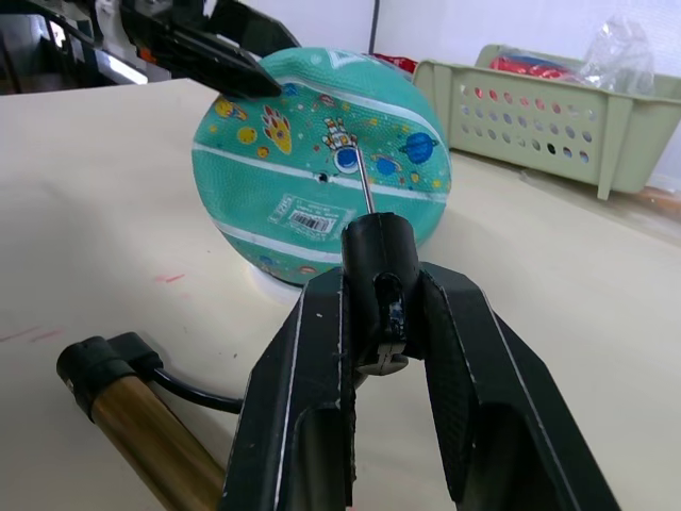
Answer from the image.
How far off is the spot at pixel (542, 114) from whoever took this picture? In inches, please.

18.3

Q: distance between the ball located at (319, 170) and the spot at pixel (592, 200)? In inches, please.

14.2

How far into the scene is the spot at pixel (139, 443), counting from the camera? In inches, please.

7.6

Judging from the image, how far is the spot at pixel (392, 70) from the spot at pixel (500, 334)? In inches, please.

9.0

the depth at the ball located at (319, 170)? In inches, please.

10.6

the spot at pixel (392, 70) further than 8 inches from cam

Yes

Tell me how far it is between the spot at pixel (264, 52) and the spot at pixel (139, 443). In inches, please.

10.1

